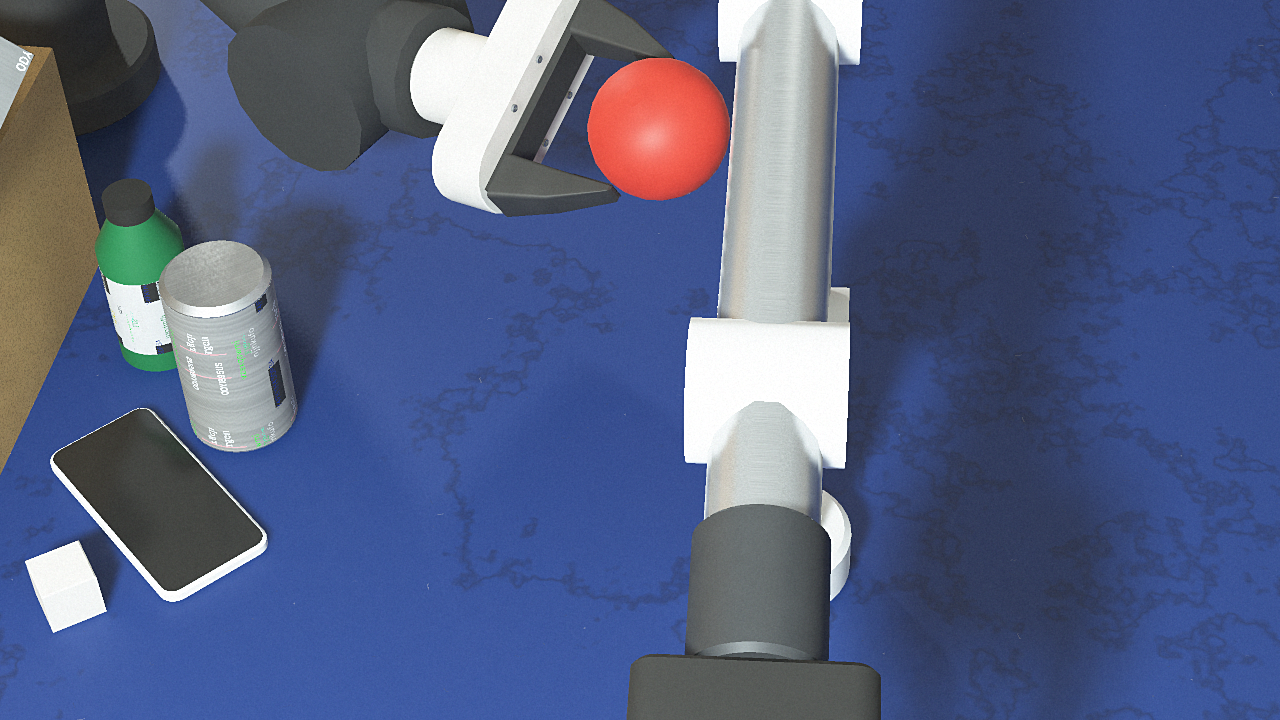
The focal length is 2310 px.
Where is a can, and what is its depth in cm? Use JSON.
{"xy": [229, 345], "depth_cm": 135.1}
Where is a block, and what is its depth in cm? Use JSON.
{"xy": [66, 586], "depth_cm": 130.5}
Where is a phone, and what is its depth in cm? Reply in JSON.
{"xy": [159, 504], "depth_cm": 137.9}
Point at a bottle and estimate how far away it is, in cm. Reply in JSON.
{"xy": [137, 271], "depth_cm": 141.1}
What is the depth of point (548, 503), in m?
1.381
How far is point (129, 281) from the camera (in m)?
1.417
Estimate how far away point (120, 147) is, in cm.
163.3
